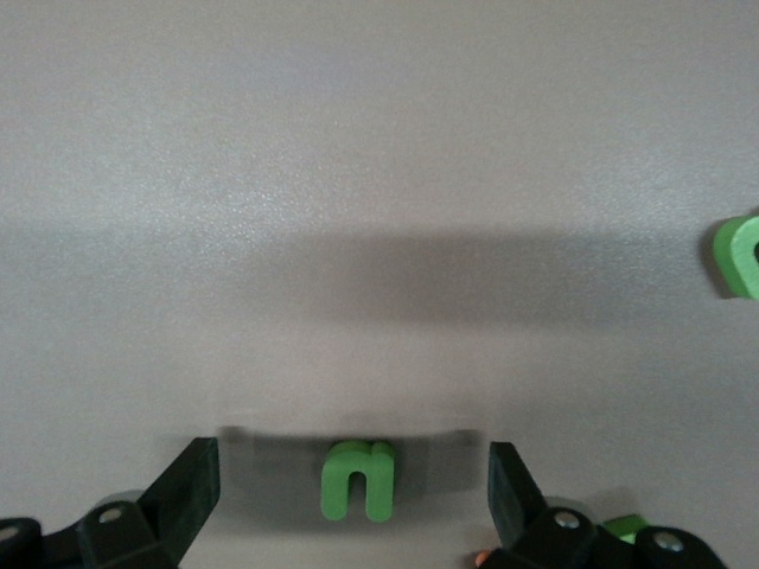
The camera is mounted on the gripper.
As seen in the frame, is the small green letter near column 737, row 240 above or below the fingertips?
In the frame, the small green letter near column 737, row 240 is above the fingertips.

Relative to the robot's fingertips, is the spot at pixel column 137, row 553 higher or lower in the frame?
In the frame, the spot at pixel column 137, row 553 appears lower than the robot's fingertips.

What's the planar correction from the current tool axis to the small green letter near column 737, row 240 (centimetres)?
About 11.8 cm to the right and 7.9 cm up.

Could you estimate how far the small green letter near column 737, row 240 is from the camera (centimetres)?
Around 13.9 cm.

